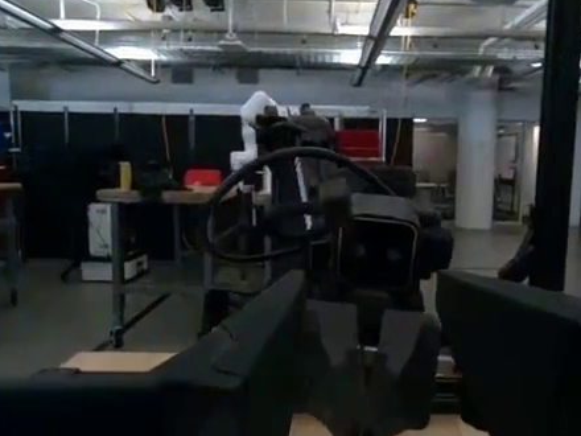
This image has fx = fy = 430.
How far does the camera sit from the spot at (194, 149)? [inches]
185.4 inches.
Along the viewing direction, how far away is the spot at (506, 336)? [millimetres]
71 millimetres.
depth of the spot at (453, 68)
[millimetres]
4816 millimetres.
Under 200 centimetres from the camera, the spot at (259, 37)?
No.
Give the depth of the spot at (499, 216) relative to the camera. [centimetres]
498.4 centimetres.
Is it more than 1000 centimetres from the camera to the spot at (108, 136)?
No.
